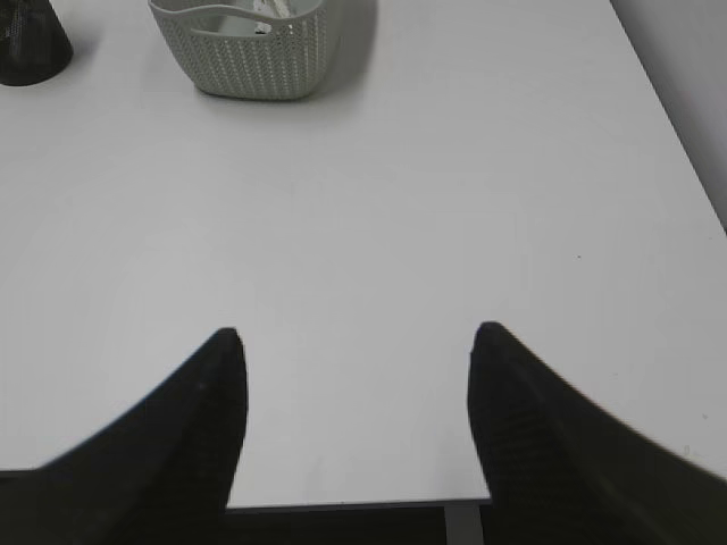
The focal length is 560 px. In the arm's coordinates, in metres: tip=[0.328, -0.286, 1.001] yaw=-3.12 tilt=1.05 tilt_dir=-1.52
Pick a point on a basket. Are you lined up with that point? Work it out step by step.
Basket: at (251, 51)
Where the gripper would land, going straight down: (375, 538)
Gap right in the picture ≈ -0.086 m
Gap up in the picture ≈ 0.339 m
Picture right, in the arm's axes = (cos(yaw), sin(yaw)) = (cos(-3.12), sin(-3.12)) = (-1.000, -0.022)
Picture up, in the arm's axes = (-sin(yaw), cos(yaw)) = (0.022, -1.000)
Move = gap right · picture right + gap up · picture up = -0.086 · (-1.000, -0.022) + 0.339 · (0.022, -1.000) = (0.093, -0.337) m
Target = tip + move = (0.328, -0.286) + (0.093, -0.337) = (0.421, -0.623) m
Distance to move = √(0.093² + (-0.337)²) = 0.350 m
Lined up (within 0.02 m)? 0.350 ≥ 0.02, so no
